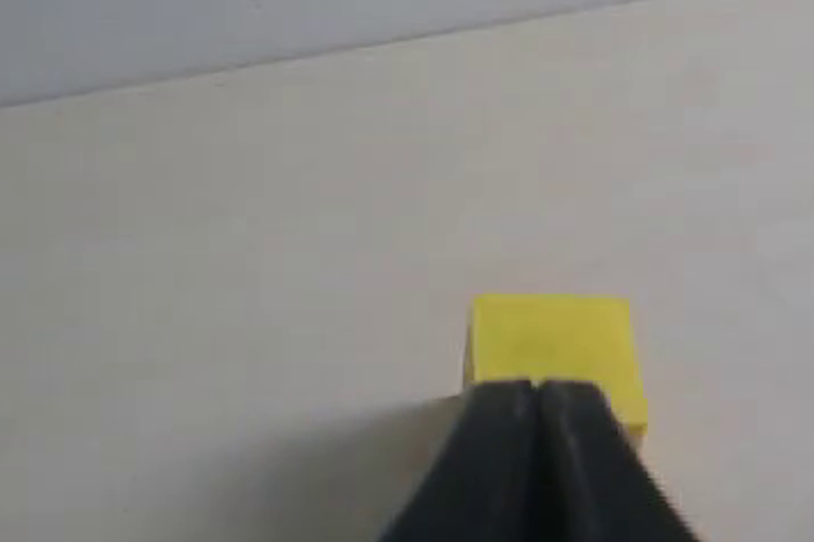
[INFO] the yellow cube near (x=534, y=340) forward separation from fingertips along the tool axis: 10.4 inches
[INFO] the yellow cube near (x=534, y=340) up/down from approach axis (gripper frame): 5.3 inches down
